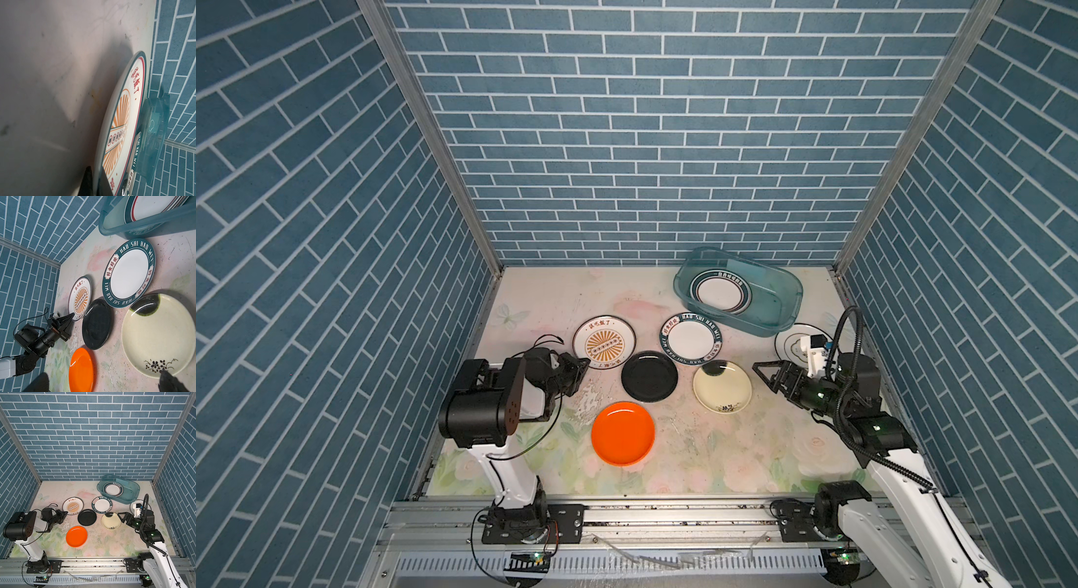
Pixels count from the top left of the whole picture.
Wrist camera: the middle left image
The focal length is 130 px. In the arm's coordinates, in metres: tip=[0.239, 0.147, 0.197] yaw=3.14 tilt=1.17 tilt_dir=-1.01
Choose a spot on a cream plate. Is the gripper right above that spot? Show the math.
Cream plate: at (158, 334)
Spot straight below the gripper: (190, 370)
Gap right in the picture ≈ -0.037 m
Gap up in the picture ≈ 0.061 m
Picture right, in the arm's axes = (cos(yaw), sin(yaw)) = (cos(3.14), sin(3.14)) = (-1.000, 0.002)
Picture up, in the arm's axes = (-sin(yaw), cos(yaw)) = (-0.002, -1.000)
Move = gap right × picture right + gap up × picture up = -0.037 × (-1.000, 0.002) + 0.061 × (-0.002, -1.000) = (0.037, -0.061) m
Target = tip + move = (0.239, 0.147) + (0.037, -0.061) = (0.276, 0.086) m
Length of the move = √(0.037² + (-0.061)²) = 0.071 m
Lined up (within 0.02 m)? 0.071 ≥ 0.02, so no
